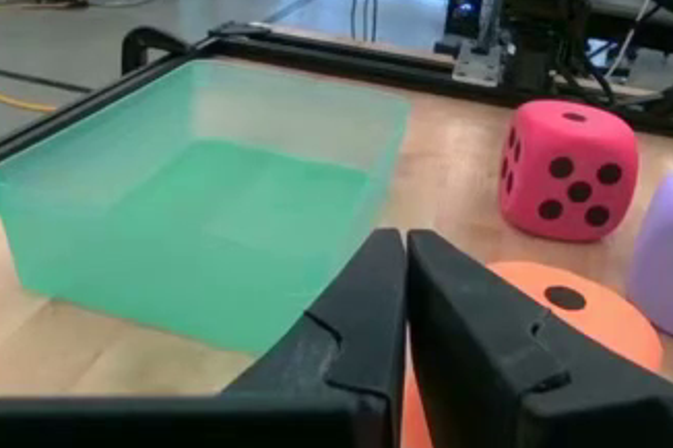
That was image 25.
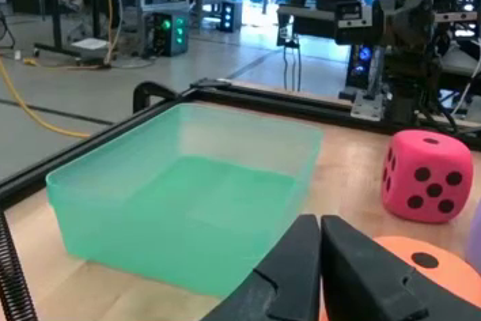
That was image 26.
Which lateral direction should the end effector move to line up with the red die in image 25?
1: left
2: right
2: right
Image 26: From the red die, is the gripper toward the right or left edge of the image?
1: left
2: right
1: left
